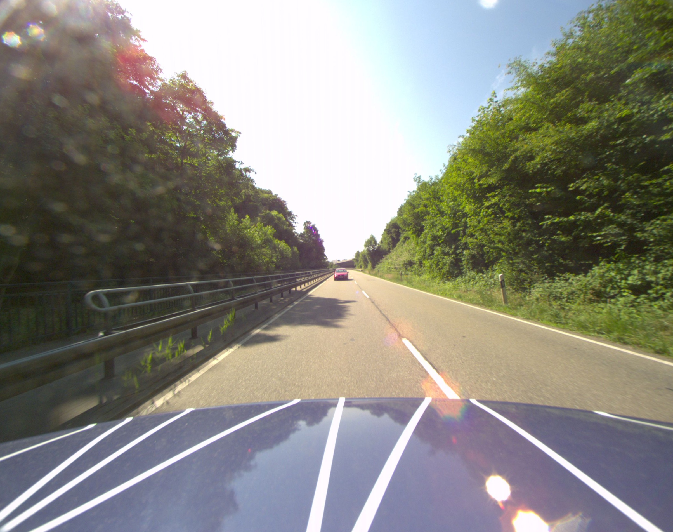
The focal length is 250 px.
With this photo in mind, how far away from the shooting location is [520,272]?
9350mm

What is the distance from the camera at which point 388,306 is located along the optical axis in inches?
414

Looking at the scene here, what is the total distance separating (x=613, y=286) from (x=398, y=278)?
17886mm

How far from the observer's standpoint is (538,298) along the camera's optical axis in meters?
7.68

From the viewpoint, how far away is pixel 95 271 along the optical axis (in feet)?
41.4

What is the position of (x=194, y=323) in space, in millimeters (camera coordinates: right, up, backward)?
(-2734, -1122, -4992)

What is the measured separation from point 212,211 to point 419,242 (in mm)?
16874

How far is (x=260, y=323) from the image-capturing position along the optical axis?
778cm

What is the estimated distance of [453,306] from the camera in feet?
32.5

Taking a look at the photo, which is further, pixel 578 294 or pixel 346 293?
pixel 346 293

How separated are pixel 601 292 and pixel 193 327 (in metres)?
9.93

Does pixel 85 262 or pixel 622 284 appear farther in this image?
pixel 85 262

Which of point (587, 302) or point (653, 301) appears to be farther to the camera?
point (587, 302)

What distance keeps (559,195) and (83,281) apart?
19.3 metres

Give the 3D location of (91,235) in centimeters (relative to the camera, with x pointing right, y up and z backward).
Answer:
(-1192, 145, -1280)

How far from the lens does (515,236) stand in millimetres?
9245

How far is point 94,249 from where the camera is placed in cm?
1230

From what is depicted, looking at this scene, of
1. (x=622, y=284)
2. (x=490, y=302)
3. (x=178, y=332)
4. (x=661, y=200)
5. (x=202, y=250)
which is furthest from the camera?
(x=202, y=250)

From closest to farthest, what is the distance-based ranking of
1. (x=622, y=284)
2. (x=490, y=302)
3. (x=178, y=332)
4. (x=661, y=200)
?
(x=178, y=332)
(x=661, y=200)
(x=622, y=284)
(x=490, y=302)

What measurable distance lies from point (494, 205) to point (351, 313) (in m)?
6.76

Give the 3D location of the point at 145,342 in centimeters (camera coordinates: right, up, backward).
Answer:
(-275, -110, -374)

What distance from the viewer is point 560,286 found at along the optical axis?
25.7ft

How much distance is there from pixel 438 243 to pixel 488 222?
617 centimetres
